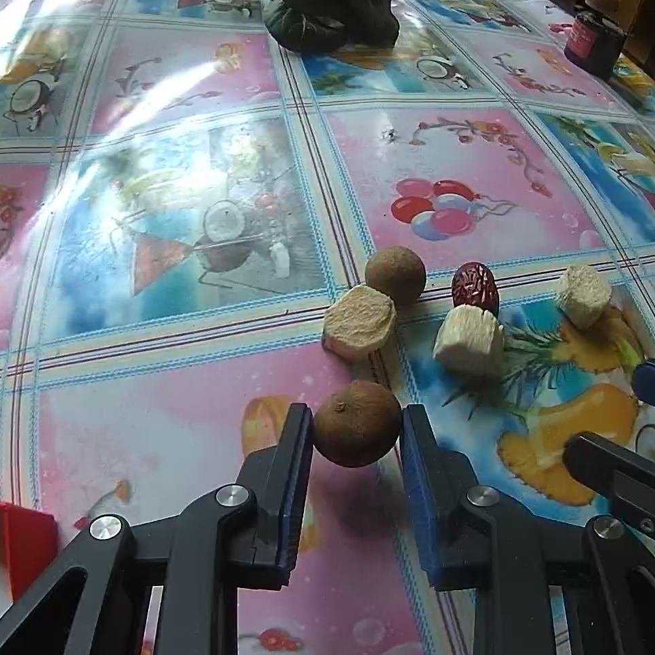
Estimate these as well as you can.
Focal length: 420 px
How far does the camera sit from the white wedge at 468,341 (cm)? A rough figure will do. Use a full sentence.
In camera coordinates, the white wedge at 468,341 has a depth of 14cm.
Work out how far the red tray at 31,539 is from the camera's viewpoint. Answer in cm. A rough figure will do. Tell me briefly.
The red tray at 31,539 sits 9cm from the camera.
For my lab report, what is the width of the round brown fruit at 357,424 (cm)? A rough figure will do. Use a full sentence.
To grasp the round brown fruit at 357,424, the gripper must open about 3cm.
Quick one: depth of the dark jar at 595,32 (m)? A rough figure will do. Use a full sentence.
From the lens, the dark jar at 595,32 is about 0.29m away.
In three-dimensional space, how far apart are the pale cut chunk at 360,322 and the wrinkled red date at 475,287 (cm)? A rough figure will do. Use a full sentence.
Measured in 3D, the distance from the pale cut chunk at 360,322 to the wrinkled red date at 475,287 is 5cm.
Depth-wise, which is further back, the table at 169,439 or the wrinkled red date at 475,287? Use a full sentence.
Between the table at 169,439 and the wrinkled red date at 475,287, the greater distance from the camera belongs to the wrinkled red date.
